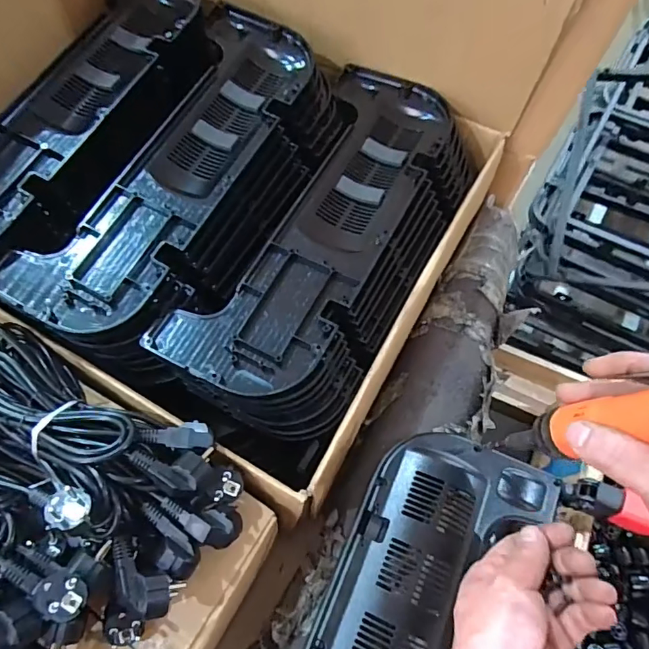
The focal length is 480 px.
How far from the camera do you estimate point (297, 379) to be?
1.526ft

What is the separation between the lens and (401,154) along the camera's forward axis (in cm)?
62.8

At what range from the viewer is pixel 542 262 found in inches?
49.52

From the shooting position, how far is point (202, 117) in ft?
1.937

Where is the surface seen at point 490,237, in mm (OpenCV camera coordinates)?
(222, -115, 704)

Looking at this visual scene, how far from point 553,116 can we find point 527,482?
45.3 cm

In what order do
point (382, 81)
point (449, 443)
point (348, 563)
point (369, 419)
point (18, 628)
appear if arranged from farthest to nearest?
point (382, 81), point (369, 419), point (449, 443), point (348, 563), point (18, 628)

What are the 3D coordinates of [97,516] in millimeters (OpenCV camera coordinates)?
(-191, 162, 365)

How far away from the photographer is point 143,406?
456mm

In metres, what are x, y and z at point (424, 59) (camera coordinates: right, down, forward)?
(0.122, -0.333, 0.669)

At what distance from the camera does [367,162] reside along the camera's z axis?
2.036 ft

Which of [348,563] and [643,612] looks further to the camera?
[643,612]

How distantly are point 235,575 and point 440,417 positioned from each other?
29.4 centimetres

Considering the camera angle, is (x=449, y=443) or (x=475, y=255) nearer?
(x=449, y=443)

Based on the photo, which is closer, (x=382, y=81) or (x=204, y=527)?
(x=204, y=527)

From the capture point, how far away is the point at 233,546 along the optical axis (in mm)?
418

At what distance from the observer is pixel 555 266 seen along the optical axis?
4.013 ft

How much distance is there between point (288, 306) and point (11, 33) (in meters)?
0.506

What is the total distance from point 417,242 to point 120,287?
1.136 ft

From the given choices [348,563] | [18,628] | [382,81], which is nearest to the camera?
[18,628]

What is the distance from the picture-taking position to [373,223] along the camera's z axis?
573 millimetres

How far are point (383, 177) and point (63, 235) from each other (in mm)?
381

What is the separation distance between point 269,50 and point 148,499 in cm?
54.3
